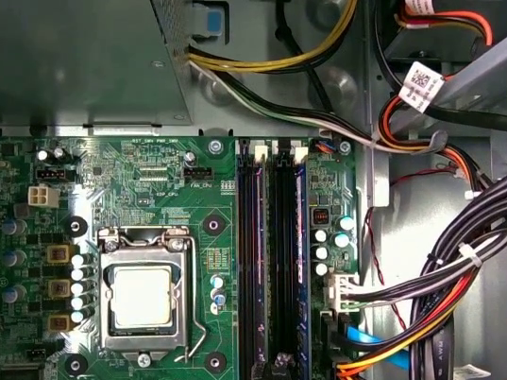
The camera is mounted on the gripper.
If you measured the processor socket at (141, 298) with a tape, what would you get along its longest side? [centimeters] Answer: 6.7 centimeters
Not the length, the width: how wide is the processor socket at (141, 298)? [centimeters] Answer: 4.6 centimeters
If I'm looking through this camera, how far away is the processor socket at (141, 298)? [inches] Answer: 7.8 inches
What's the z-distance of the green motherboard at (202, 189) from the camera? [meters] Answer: 0.208 meters
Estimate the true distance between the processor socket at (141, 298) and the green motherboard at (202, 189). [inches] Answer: 2.7 inches
